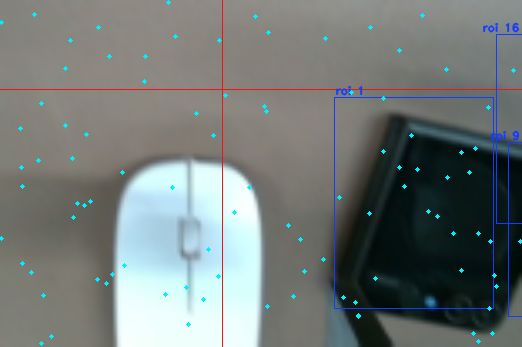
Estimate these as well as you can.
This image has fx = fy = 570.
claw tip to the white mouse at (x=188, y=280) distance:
5.3 centimeters
